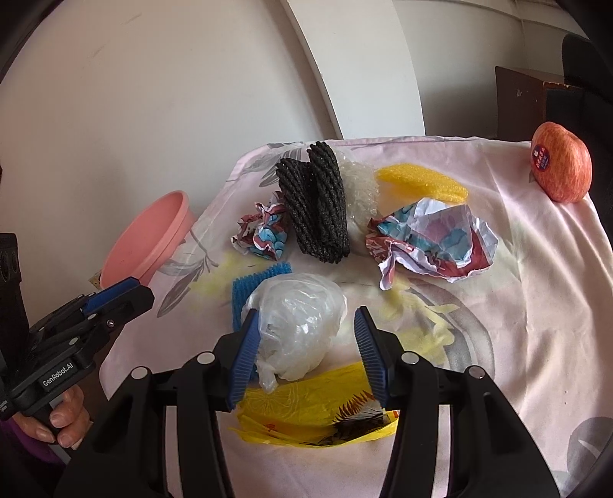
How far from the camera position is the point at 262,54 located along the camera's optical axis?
47.9cm

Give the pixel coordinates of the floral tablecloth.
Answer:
[517,307]

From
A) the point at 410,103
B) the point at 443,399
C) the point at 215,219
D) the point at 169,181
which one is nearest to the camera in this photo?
the point at 443,399

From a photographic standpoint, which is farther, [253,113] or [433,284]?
[253,113]

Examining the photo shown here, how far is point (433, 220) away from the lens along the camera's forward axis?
0.518ft

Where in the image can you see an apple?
(561, 169)

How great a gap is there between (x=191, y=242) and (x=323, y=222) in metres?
0.202

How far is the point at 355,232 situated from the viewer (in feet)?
0.633

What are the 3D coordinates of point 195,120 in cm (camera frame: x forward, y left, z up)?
(57.4, 34.1, 40.2)

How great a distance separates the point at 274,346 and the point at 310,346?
0.020 m

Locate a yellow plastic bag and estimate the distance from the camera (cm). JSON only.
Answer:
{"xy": [307, 410], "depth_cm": 10.2}

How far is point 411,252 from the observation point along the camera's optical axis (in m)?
0.138

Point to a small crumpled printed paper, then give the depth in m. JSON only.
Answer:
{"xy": [264, 230], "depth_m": 0.195}

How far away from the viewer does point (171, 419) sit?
135 mm

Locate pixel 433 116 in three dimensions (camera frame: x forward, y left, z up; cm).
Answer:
(79.1, -54.5, 58.9)

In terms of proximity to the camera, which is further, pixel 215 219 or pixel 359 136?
pixel 359 136

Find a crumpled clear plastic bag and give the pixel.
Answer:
[299, 330]

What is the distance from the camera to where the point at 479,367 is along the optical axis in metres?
0.062

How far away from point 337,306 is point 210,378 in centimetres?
8.6

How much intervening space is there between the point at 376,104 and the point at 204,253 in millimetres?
583

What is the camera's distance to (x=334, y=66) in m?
0.452

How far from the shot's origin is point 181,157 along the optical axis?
64.5cm
